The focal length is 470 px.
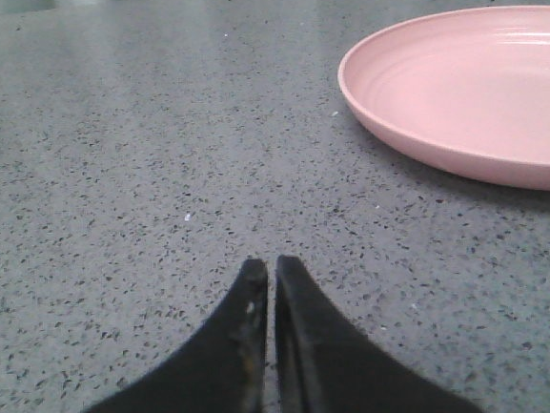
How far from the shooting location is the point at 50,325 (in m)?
0.178

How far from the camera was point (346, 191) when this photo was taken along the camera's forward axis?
0.734 ft

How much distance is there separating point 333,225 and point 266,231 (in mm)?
29

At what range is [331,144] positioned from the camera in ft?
0.853

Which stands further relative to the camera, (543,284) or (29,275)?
(29,275)

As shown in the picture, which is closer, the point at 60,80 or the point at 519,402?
the point at 519,402

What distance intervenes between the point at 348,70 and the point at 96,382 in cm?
21.3

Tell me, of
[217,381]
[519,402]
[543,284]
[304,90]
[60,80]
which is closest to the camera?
[217,381]

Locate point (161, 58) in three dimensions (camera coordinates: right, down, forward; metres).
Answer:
(-0.100, -0.131, 0.409)

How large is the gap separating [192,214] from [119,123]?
0.124 metres

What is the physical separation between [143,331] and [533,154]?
7.63 inches

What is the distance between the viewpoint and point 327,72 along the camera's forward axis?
0.343 m

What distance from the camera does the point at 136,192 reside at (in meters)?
0.243

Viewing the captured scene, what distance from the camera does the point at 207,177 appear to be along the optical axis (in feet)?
0.808

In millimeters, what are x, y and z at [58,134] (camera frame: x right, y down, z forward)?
(-142, -48, 307)

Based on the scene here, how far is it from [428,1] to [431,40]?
0.167 m

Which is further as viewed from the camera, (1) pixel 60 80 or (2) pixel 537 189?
(1) pixel 60 80

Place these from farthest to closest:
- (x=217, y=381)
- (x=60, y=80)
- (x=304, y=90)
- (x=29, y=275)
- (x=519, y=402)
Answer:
(x=60, y=80) > (x=304, y=90) > (x=29, y=275) > (x=519, y=402) > (x=217, y=381)

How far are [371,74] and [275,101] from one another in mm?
64

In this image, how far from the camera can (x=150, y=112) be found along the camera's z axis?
321 mm

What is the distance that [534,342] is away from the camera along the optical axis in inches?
5.97

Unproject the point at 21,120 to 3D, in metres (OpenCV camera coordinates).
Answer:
(-0.180, -0.061, 0.330)

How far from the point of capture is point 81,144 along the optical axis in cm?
29.2
